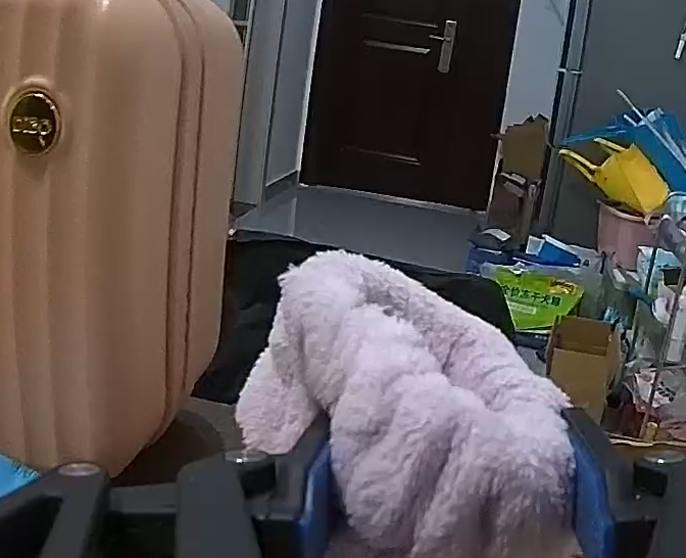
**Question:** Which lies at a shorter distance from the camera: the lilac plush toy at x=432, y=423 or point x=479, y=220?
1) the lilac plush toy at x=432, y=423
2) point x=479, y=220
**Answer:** 1) the lilac plush toy at x=432, y=423

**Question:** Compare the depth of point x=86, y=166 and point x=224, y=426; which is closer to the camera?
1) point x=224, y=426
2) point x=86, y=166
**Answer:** 2) point x=86, y=166

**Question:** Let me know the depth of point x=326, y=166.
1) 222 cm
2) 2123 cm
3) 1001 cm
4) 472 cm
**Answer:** 4) 472 cm

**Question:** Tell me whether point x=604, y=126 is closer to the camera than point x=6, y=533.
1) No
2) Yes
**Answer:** 1) No

